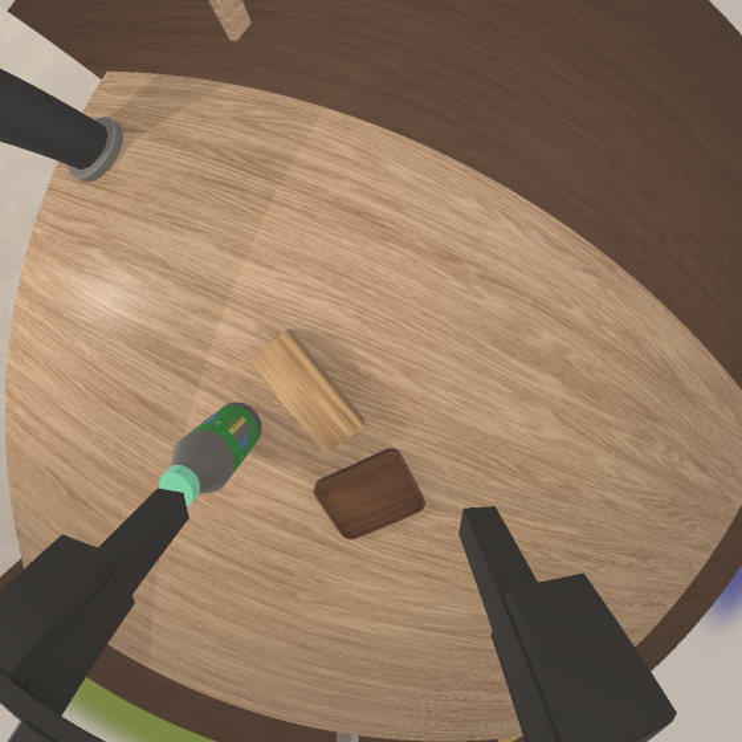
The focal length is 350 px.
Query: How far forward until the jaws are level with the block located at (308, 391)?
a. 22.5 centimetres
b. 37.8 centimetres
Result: a. 22.5 centimetres
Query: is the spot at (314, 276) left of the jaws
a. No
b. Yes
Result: b. Yes
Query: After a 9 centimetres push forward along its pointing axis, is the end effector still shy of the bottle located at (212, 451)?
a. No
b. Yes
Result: b. Yes
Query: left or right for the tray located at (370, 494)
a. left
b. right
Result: b. right
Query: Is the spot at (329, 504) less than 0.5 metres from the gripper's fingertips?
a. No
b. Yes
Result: b. Yes
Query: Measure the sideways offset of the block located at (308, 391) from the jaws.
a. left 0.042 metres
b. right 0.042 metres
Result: a. left 0.042 metres
